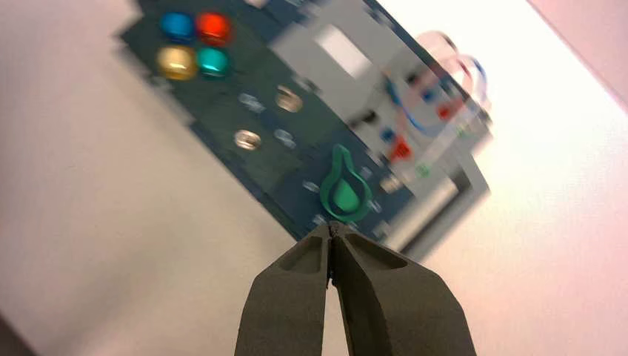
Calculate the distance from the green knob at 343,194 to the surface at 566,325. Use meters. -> Best guess: 0.344 meters.
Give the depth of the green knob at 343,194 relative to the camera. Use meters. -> Roughly 0.274 meters from the viewpoint.
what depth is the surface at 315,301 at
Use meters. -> About 0.073 meters from the camera.
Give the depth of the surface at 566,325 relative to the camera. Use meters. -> It's 0.380 meters away.
